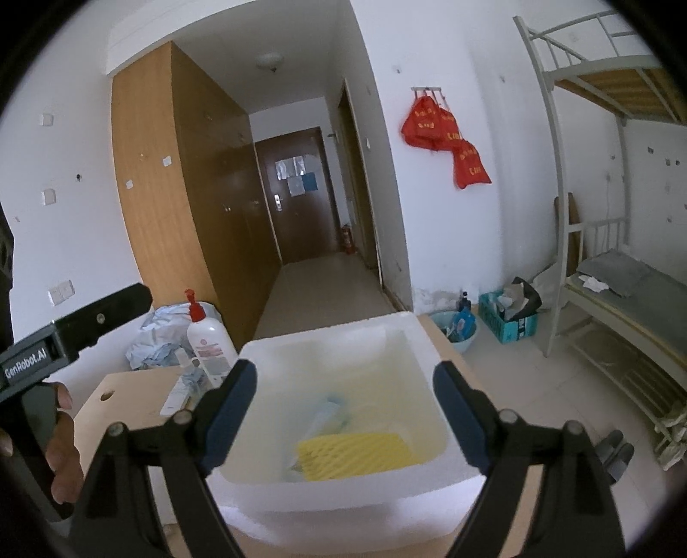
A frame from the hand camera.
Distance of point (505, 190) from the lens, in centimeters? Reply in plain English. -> Measured from the camera, point (505, 190) is 142.1 cm away.
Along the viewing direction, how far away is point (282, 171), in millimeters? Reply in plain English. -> Point (282, 171) sits 3565 mm from the camera.
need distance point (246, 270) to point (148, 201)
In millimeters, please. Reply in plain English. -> Measured in 3D, the distance from point (246, 270) to point (148, 201) is 1147 mm.
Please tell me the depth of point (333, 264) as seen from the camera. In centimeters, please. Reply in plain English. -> The range from the camera to point (333, 264) is 357.2 cm.
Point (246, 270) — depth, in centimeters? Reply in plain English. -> The estimated depth of point (246, 270) from the camera is 230.7 cm.
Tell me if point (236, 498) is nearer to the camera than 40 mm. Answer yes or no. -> no
